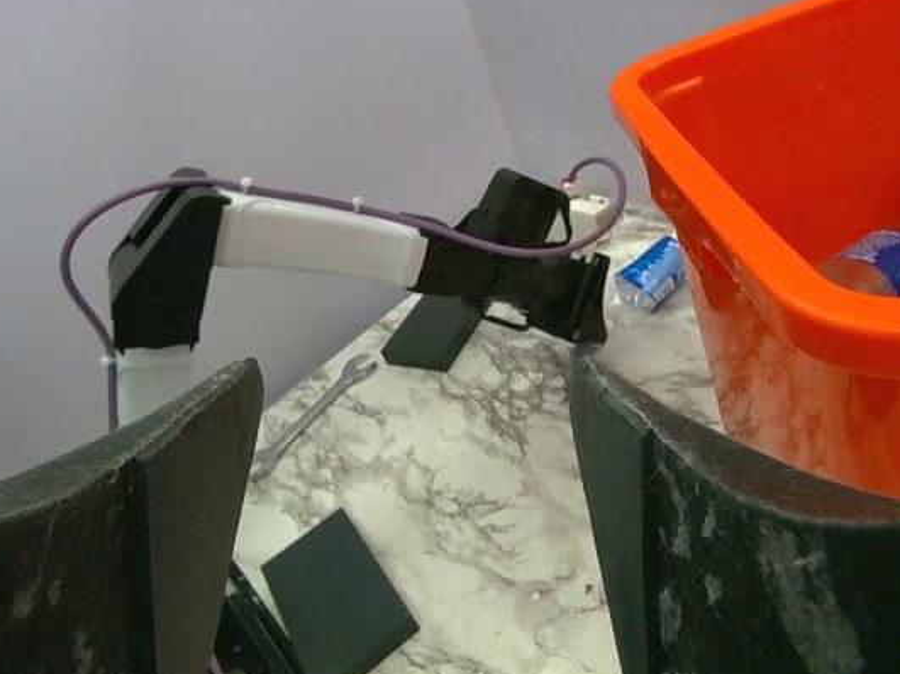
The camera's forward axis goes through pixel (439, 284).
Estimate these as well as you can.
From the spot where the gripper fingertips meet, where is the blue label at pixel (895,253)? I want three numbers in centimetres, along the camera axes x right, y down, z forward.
(27.3, -3.8, 23.5)
